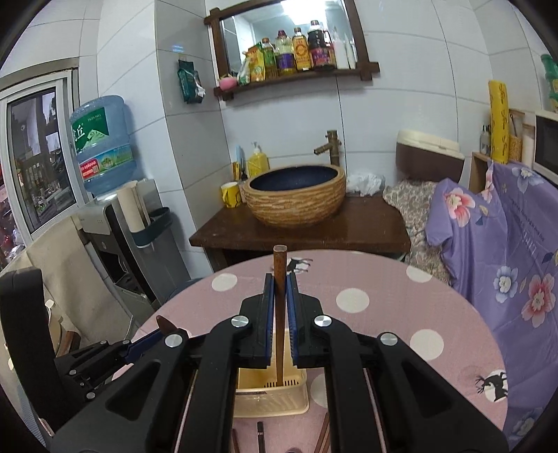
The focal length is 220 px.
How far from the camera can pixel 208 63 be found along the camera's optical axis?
2.666 feet

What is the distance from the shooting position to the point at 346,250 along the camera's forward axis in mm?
614

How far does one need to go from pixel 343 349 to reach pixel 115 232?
0.830 m

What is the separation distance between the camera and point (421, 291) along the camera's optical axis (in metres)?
0.384

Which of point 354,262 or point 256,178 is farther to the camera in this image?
point 256,178

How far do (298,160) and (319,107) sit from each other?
28.5 centimetres

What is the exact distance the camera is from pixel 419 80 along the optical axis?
25.26 inches

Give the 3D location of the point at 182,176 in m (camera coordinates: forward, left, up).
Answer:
(0.769, 0.380, 0.193)

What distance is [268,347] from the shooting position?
2.76 inches

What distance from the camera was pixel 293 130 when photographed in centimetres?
94.0

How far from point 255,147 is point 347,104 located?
48.3cm

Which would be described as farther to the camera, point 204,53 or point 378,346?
point 204,53

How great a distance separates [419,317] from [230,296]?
426mm

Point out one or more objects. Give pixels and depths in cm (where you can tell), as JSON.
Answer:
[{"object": "dark wooden handle", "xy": [166, 325]}, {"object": "cream plastic utensil basket", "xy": [272, 400], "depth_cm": 17.8}, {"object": "brown wooden chopstick", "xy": [279, 313]}]

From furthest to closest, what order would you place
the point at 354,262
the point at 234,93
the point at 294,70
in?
1. the point at 234,93
2. the point at 294,70
3. the point at 354,262

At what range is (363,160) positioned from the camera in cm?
91.9

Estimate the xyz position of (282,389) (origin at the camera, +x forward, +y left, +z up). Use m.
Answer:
(0.155, -0.003, -0.151)

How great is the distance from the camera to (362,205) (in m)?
0.807
